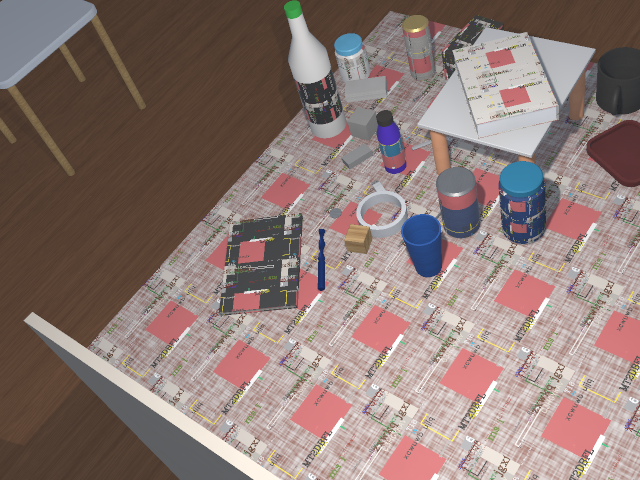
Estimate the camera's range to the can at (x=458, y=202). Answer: 4.3 ft.
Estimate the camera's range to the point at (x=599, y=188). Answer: 4.6 ft.
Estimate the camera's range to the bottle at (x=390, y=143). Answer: 4.8 ft.
